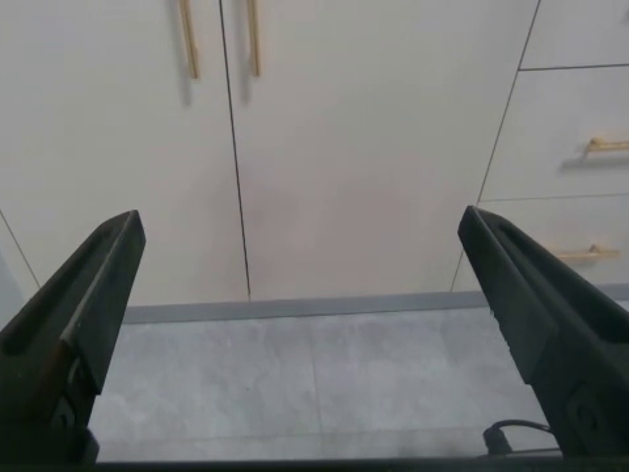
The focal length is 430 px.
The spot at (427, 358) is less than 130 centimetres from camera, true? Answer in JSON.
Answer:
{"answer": true}
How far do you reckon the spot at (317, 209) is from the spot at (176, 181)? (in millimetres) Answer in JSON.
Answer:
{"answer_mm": 243}
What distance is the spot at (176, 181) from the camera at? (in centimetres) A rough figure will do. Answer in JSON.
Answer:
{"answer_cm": 68}
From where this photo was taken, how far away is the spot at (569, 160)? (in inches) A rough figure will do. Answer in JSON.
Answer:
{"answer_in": 30}
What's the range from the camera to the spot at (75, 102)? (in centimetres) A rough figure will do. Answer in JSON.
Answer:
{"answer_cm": 57}
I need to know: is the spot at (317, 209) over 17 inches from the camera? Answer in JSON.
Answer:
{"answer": true}
